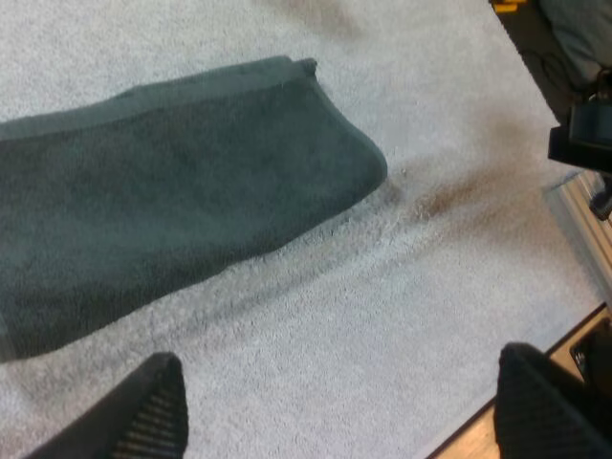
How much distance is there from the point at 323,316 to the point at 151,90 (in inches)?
7.77

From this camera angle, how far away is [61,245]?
339 millimetres

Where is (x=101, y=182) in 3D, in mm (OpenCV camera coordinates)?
(-135, -36, 363)

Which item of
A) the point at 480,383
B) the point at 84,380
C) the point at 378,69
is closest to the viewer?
the point at 84,380

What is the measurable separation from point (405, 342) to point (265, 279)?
0.124 m

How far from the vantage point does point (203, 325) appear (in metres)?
0.366

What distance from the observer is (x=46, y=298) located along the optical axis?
1.066 ft

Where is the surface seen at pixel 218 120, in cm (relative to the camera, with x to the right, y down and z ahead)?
(-7.2, -8.6, 41.8)

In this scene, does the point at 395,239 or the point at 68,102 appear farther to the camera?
the point at 395,239

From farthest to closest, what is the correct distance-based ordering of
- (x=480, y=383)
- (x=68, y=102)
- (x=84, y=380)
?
1. (x=480, y=383)
2. (x=68, y=102)
3. (x=84, y=380)

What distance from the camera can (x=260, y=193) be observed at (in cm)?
41.3

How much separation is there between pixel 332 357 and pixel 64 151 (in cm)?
21.9

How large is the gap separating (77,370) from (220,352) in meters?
0.083

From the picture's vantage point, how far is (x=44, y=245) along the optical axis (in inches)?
13.15

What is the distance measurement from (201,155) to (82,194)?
3.28 inches

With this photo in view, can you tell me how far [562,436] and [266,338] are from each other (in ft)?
1.035

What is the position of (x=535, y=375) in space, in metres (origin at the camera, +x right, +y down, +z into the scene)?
(0.032, 0.020, 0.088)

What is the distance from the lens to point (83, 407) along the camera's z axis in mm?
318

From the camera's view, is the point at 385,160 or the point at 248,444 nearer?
the point at 248,444

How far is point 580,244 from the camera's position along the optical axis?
0.591 m

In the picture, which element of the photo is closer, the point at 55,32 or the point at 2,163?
the point at 2,163

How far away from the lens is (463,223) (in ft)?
1.709

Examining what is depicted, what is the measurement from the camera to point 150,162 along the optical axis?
0.383m
